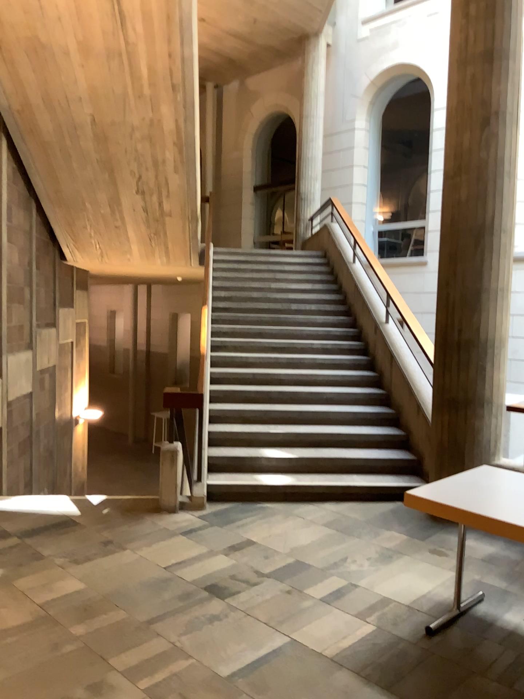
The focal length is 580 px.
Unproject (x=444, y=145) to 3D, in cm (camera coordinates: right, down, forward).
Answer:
(144, -154, 453)

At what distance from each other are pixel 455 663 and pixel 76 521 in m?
2.77

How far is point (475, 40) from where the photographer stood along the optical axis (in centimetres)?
428

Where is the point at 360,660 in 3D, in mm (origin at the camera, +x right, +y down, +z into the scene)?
(457, 1466, 2662)

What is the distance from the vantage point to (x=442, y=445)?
181 inches

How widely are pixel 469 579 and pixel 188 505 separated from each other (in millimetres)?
2210

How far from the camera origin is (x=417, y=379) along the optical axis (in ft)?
15.3

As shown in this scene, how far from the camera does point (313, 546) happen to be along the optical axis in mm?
3922

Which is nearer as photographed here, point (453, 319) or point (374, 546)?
point (374, 546)

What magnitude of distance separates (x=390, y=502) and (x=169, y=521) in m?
1.83

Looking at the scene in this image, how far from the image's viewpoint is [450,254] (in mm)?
4473

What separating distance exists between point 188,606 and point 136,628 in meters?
0.32

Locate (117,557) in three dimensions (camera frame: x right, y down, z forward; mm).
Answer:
(-909, 1361, 3664)

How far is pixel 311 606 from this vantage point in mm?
3121

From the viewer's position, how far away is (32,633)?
2.78 m

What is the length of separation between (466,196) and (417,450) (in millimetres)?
2072

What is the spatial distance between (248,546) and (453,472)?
1.78 meters

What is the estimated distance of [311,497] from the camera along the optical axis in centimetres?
492

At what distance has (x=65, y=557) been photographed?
3650 mm
